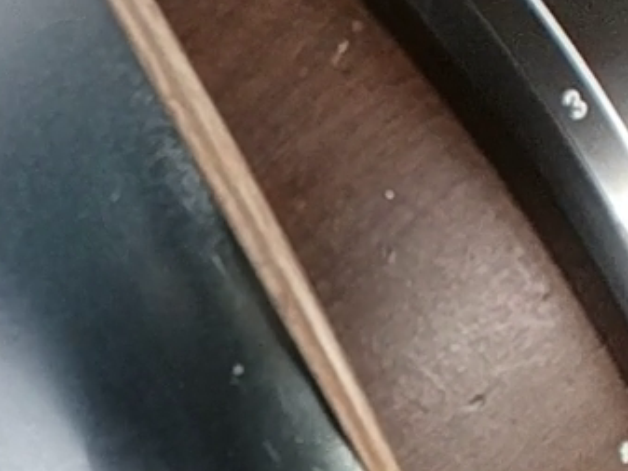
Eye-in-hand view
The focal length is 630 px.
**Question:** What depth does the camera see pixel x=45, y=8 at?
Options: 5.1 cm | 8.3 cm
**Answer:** 8.3 cm

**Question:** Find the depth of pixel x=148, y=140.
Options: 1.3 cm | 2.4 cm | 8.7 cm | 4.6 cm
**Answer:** 8.7 cm

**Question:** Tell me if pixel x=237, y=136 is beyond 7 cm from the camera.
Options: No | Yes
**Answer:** Yes

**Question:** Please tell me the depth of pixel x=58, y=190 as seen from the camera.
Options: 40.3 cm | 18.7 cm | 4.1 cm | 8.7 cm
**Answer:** 8.7 cm

